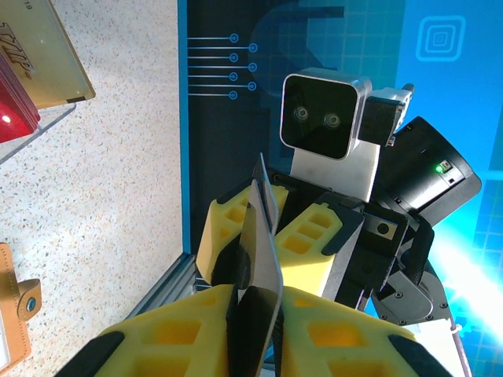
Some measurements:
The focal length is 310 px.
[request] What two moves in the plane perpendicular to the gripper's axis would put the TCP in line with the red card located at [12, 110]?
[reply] 14.6 cm left; 3.2 cm up.
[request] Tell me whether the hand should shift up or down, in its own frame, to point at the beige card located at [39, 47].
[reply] Up.
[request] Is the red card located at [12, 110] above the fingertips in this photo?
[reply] Yes.
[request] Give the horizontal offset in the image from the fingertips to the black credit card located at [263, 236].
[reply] 0.2 cm right.
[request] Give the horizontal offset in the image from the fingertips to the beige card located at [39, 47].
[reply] 13.6 cm left.
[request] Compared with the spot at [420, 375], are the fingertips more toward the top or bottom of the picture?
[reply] Top.
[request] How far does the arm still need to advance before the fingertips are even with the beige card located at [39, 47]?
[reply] Around 13.8 cm.
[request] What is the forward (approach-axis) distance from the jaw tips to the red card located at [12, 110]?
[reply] Around 11.2 cm.
